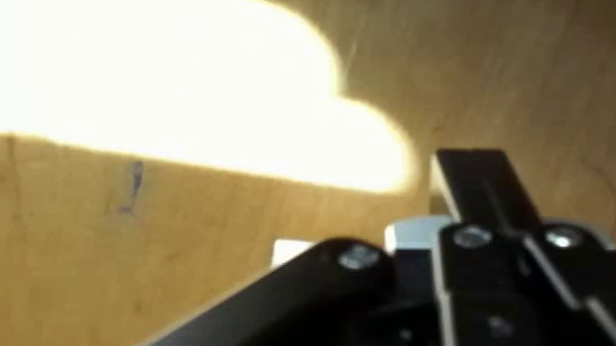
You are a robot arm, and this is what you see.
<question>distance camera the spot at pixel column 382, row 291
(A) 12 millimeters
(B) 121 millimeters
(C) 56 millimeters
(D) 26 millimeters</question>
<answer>(B)</answer>
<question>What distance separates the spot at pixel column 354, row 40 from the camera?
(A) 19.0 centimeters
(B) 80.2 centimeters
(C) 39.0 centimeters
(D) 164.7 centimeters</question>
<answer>(A)</answer>
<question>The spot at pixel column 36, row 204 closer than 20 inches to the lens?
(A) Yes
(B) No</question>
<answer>(A)</answer>
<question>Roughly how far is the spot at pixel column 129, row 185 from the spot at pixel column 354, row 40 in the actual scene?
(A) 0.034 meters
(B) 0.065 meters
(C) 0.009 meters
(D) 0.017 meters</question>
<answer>(B)</answer>
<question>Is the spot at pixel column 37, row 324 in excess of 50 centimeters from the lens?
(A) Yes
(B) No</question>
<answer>(B)</answer>
